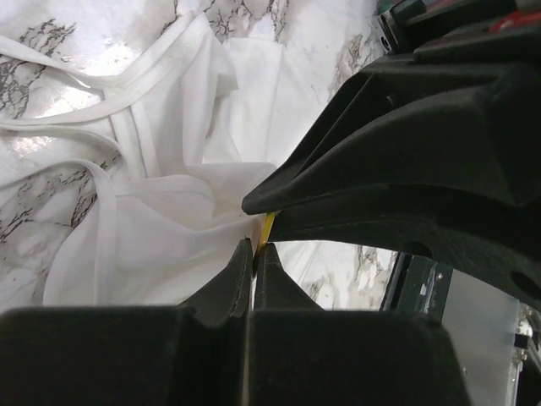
> What is the distance between the camera and the spot at pixel (497, 60)? Measure in millimeters. Just the number.
58
> I want to know how far the spot at pixel (102, 250) is from the camera. Measure in millimeters. Just the number.
176
> Can you tell if the spot at pixel (296, 304) is closer to the camera than the spot at pixel (150, 14)?
Yes.
> Camera distance of the spot at pixel (135, 170)? Measure in millimeters. Just the number.
200
> camera to the spot at pixel (229, 186) distance pls
Measure in millimeters. Just the number.
186
> What's the distance from my viewpoint to the spot at pixel (281, 40)? Measure in millimeters. Just the number.
292
